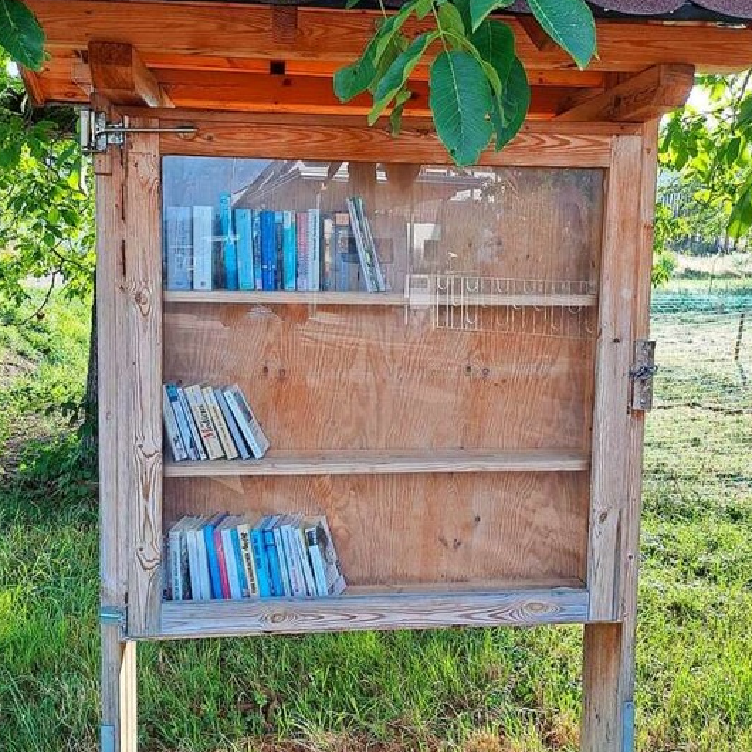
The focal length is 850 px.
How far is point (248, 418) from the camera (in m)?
2.174
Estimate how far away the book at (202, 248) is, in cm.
205.9
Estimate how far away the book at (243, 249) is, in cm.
210.7
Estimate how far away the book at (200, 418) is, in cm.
211.9
